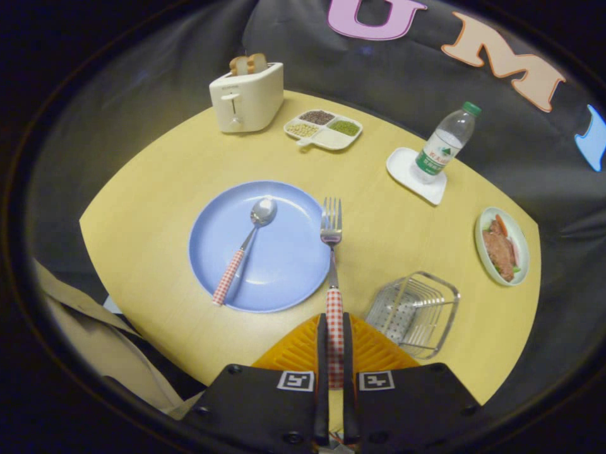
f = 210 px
Question: For this image, determine the depth of the round blue plate at 283,278.
Answer: about 27.7cm

Question: Tell me how far into the scene the red-checked handle at 335,326 sits, measured from the camera.
Answer: about 12.4cm

Question: What's the front-to-back distance from the spot at 293,234 to the spot at 355,197, relative to the camera?
Answer: about 4.7cm

Question: Can you tell me whether the spot at 487,183 or the spot at 243,309 is closer to the camera?
Answer: the spot at 243,309

Question: How far from the camera would you say the spot at 184,302 is?
Answer: about 26.3cm

Question: Can you measure the round blue plate at 283,278 to the red-checked handle at 335,326?
Answer: about 16.1cm

Question: Need the farther of the spot at 177,203 and the spot at 432,298 from the camera.
Answer: the spot at 177,203

